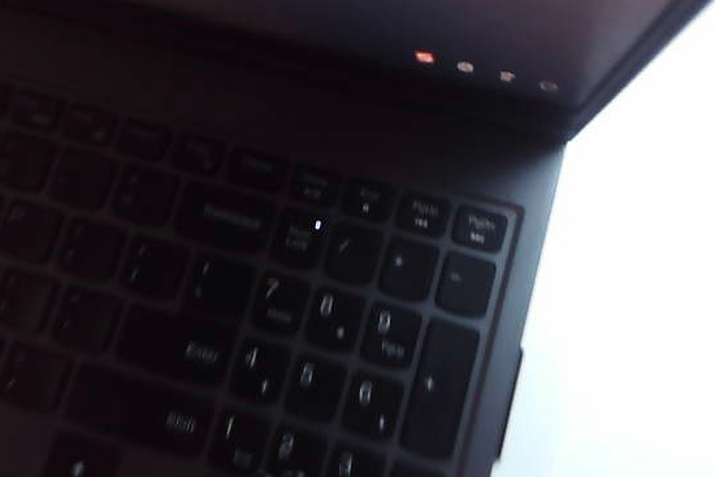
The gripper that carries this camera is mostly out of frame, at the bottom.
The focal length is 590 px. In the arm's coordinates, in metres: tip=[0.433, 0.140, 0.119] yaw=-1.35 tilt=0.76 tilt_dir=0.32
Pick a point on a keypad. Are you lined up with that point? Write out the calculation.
Keypad: at (332, 378)
Spot straight below the gripper: (313, 434)
Error right in the picture ≈ 0.005 m
Error up in the picture ≈ 0.014 m
Picture right, in the arm's axes = (cos(yaw), sin(yaw)) = (cos(-1.35), sin(-1.35)) = (0.219, -0.976)
Picture up, in the arm's axes = (-sin(yaw), cos(yaw)) = (0.976, 0.219)
Move = error right · picture right + error up · picture up = 0.005 · (0.219, -0.976) + 0.014 · (0.976, 0.219) = (0.015, -0.002) m
Target = tip + move = (0.433, 0.140) + (0.015, -0.002) = (0.448, 0.138) m
Length of the move = √(0.015² + (-0.002)²) = 0.015 m
Lined up (within 0.02 m)? 0.015 < 0.02, so yes
